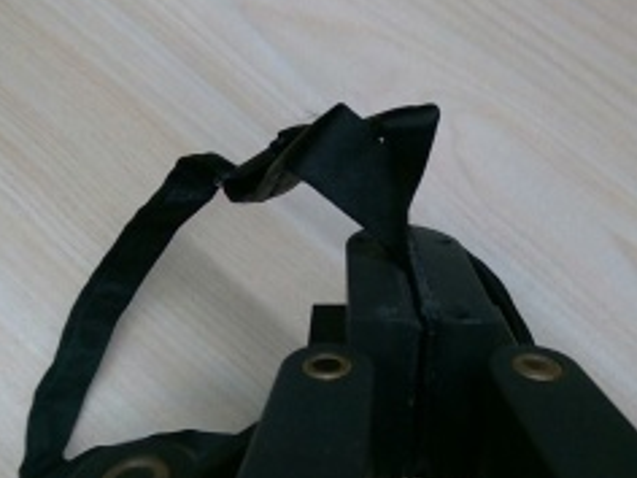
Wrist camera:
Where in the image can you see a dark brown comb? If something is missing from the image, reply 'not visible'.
not visible

Give me the depth of point column 287, row 279. Roughly is fine. Write numbers in words.
nineteen centimetres

Locate a black strap with one point. If something is missing from the image, reply 'not visible'.
column 144, row 239

